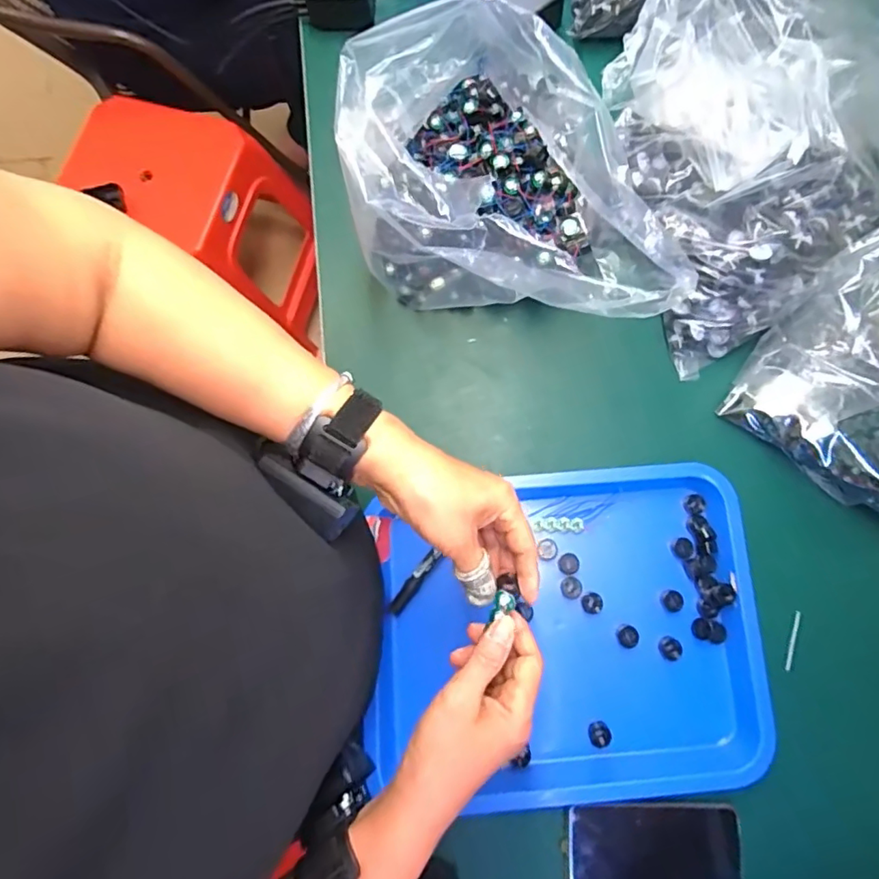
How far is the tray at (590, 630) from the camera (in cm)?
53.4
